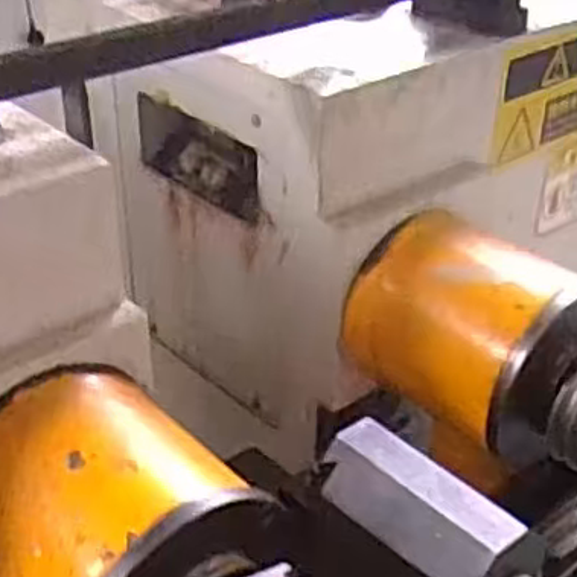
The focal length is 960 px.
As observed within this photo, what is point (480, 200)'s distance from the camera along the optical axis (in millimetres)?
753

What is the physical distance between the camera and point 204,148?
0.78 m

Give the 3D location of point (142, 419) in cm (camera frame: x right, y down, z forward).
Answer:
(-7.3, 6.6, 48.1)

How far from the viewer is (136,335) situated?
0.54 metres

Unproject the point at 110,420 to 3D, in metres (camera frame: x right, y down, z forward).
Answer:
(-0.087, 0.065, 0.467)

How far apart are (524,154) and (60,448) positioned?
46.3 cm

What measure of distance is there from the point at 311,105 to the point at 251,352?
0.23 metres

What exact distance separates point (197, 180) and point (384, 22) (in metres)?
0.18

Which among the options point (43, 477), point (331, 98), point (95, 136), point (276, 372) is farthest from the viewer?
point (95, 136)

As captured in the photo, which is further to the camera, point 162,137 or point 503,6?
point 162,137

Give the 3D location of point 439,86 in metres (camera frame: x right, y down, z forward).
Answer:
(0.104, -0.139, 0.677)

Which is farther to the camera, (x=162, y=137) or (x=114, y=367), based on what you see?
(x=162, y=137)

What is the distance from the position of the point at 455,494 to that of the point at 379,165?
259 mm

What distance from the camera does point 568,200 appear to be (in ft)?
2.75

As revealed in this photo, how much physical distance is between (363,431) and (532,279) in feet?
0.58

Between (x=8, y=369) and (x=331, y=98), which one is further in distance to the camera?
(x=331, y=98)

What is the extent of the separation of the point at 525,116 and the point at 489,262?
0.17 meters

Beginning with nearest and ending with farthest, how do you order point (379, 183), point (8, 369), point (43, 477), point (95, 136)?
1. point (43, 477)
2. point (8, 369)
3. point (379, 183)
4. point (95, 136)

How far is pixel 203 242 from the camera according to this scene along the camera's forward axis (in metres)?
0.76

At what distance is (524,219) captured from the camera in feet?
2.63

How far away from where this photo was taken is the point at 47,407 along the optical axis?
0.47m

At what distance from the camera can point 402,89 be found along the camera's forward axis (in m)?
0.64

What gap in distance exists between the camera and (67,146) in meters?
0.52
